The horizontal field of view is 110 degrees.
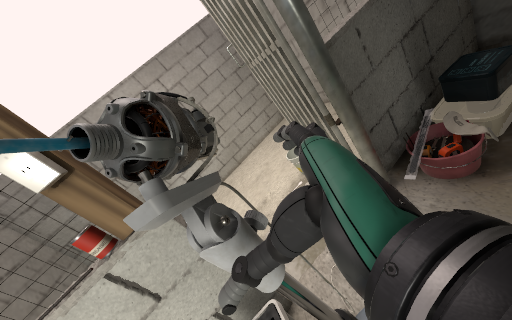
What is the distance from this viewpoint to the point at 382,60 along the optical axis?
3.056ft

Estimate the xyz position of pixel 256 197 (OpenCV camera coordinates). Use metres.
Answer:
(0.006, 0.456, 2.201)

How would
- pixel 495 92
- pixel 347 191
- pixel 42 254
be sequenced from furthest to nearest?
1. pixel 42 254
2. pixel 495 92
3. pixel 347 191

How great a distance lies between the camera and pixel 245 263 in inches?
5.02

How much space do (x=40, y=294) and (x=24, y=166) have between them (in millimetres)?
2729

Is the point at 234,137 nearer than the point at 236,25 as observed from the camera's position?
No

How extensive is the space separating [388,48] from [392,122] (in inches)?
15.40

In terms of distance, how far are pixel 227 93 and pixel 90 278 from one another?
2954mm

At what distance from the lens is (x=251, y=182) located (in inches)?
100.87

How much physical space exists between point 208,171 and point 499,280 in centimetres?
323.0

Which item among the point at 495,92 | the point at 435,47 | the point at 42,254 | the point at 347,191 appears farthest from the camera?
the point at 42,254

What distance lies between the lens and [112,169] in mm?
166

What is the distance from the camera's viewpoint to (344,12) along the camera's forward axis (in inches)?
68.84

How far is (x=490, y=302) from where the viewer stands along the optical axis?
37 mm

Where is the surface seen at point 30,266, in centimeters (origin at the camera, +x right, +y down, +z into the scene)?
(-259.7, 122.6, 208.2)

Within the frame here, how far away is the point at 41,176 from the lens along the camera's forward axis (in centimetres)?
45.2

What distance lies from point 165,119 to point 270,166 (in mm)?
2383

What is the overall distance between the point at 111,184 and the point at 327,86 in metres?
0.90

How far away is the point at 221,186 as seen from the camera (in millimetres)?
3181

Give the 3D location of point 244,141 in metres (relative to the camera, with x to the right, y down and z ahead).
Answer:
(-0.212, -0.341, 3.335)

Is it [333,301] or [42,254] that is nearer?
[333,301]

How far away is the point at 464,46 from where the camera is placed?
1.24 meters

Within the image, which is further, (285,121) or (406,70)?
(285,121)
